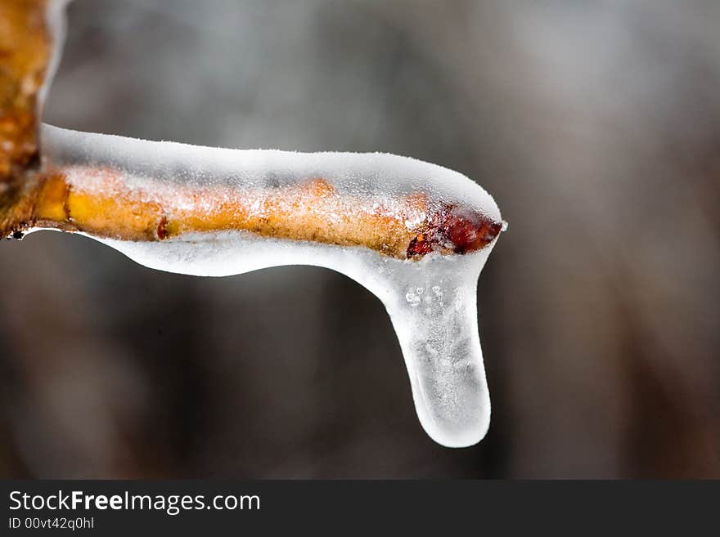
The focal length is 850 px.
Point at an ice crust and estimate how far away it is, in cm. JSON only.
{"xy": [395, 282], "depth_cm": 6.0}
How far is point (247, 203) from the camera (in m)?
0.052
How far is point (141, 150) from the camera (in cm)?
5.1
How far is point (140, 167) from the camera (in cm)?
5.0
